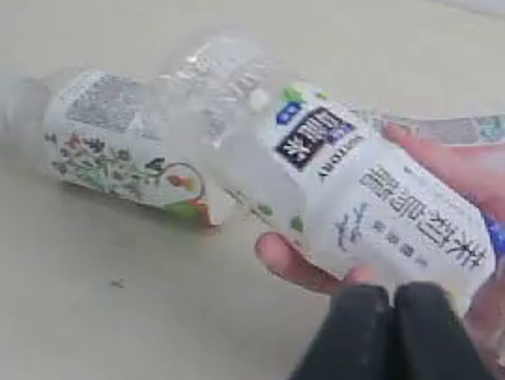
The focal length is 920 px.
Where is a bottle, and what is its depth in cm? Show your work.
Position in the image: (266, 131)
Edge pixels: (320, 266), (406, 154)
Apparent size = √((406 − 320)² + (266 − 154)²) = 141 px
Actual size ≈ 5.1 cm
Depth = focal length × actual size ÷ apparent size = 920 × 5.1 ÷ 141 = 33.3 cm
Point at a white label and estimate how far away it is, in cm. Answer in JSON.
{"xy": [103, 150], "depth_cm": 54.1}
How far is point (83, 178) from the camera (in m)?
0.562
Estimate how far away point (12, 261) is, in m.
0.528
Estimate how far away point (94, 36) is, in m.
0.711
